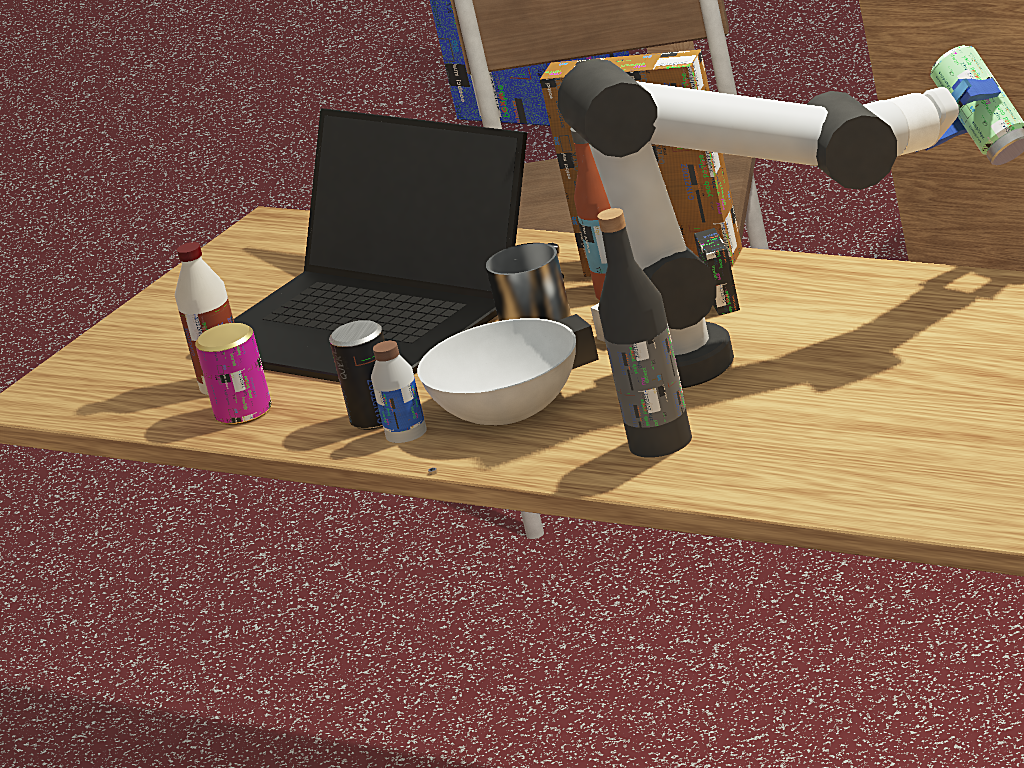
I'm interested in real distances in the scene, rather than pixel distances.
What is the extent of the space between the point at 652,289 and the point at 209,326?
2.313 ft

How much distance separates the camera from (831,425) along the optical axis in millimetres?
5370

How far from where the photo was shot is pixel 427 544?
23.600 ft

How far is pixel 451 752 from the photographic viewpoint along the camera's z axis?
21.594 ft

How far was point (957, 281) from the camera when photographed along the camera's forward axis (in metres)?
5.655

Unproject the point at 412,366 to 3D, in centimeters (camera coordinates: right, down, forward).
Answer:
(-12.5, -2.2, 574.1)

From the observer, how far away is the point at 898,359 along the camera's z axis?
5.492 meters

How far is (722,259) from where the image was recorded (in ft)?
18.641

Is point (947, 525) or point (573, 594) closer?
point (947, 525)

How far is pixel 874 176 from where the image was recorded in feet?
17.820

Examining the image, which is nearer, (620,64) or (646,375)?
(646,375)

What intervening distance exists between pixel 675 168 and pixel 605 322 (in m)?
0.510

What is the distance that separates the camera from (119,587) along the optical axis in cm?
728.6

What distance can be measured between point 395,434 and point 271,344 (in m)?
0.379

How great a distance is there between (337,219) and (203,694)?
111.8 centimetres

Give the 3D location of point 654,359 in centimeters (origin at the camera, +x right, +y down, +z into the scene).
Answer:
(16.6, -2.9, 534.2)

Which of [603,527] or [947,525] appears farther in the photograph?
[603,527]

